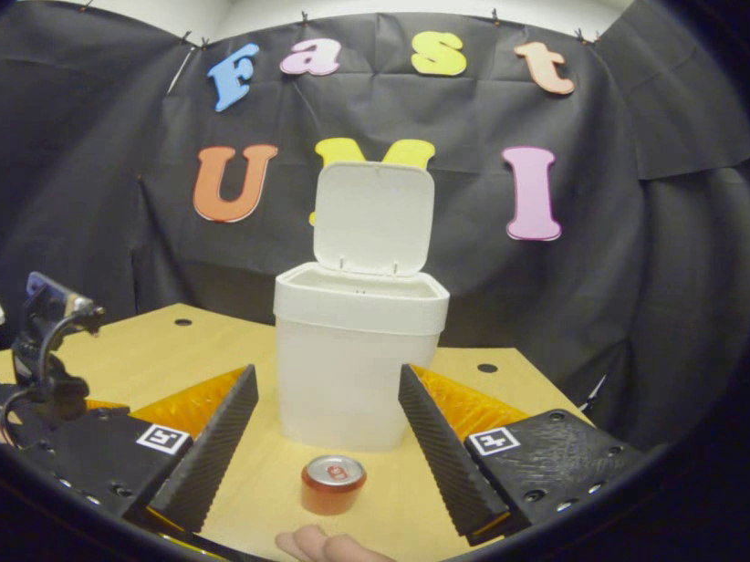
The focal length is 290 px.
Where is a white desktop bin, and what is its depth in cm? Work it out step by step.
Pixel: (361, 307)
Edges: (275, 299), (445, 313)
Size in pixels = √((445 − 275)² + (313 − 299)²) = 171 px
Physical size ≈ 18.4 cm
Depth = focal length × physical size / size in pixels = 290 × 18.4 / 171 = 31.2 cm
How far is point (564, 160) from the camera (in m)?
0.613
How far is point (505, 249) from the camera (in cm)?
68.8
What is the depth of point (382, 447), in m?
0.310
